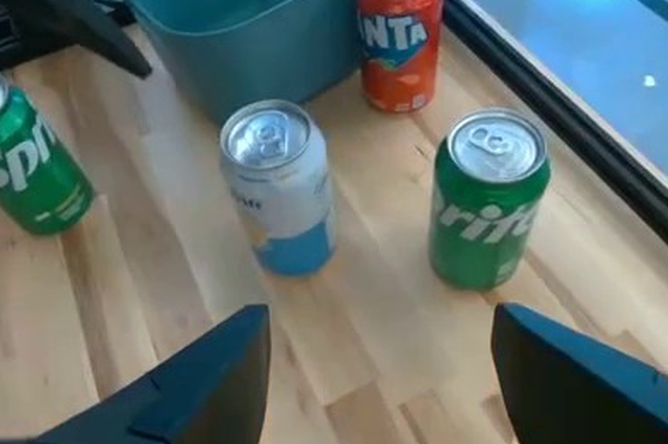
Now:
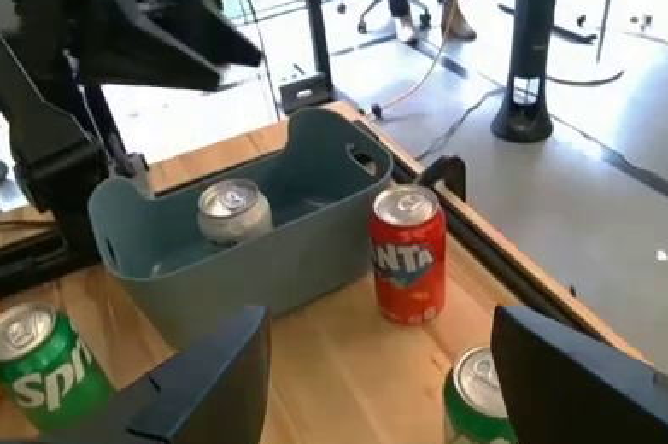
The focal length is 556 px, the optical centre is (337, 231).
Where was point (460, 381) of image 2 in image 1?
[454, 148]
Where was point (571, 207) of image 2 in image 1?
[563, 27]
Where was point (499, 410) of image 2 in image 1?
[493, 176]
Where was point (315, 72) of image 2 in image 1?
out of view
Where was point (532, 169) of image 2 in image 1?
out of view
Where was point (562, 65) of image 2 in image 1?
out of view
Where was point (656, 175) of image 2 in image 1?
out of view
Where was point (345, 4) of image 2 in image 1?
out of view
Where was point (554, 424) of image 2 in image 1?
on the gripper
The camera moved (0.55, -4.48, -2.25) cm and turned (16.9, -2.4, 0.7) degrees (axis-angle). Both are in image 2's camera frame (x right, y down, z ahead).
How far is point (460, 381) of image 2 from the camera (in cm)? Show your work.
Same point in image 1: (454, 148)
Lens distortion: small
With the camera's turn undone = (454, 148) rotated by (-16.9, 2.4, -0.7) degrees = (479, 312)
Parallax in y = 312 - 381 = -69 px
Pixels from centre = 312 - 231 = 81 px
Depth = (focal length * move down - pixels from centre * move ahead) / parallax = (556 * (-4.48) - 81 * (-2.25)) / (-69) = (-2490.88 - (-182.25)) / (-69) = -2308.63 / (-69) = 33.5 cm
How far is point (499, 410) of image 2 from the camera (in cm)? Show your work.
Same point in image 1: (493, 176)
Lens distortion: small
With the camera's turn undone = (493, 176) rotated by (-16.9, 2.4, -0.7) degrees = (521, 340)
Parallax in y = 340 - 410 = -70 px
Pixels from centre = 340 - 231 = 109 px
Depth = (focal length * move down - pixels from centre * move ahead) / parallax = (556 * (-4.48) - 109 * (-2.25)) / (-70) = (-2490.88 - (-245.25)) / (-70) = -2245.63 / (-70) = 32.1 cm
